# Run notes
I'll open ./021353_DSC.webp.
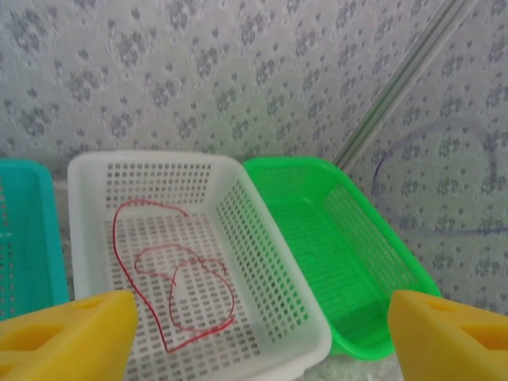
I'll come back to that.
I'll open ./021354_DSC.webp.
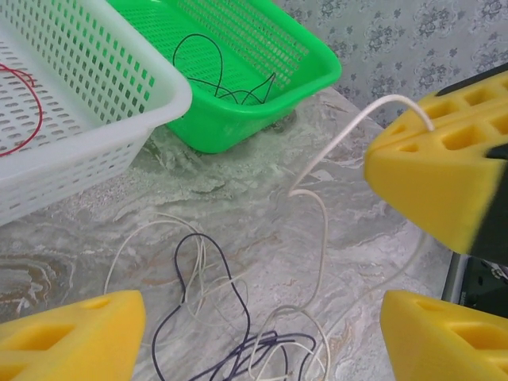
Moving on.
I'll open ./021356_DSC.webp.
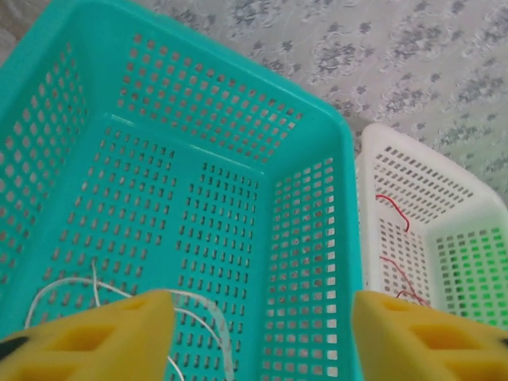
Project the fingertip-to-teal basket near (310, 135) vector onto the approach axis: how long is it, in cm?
24.5 cm
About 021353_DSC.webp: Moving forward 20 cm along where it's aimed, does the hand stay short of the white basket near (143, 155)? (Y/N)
Y
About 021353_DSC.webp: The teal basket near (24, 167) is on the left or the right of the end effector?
left
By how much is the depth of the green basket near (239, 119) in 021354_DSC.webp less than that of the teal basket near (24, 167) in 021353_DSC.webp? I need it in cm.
9.6 cm
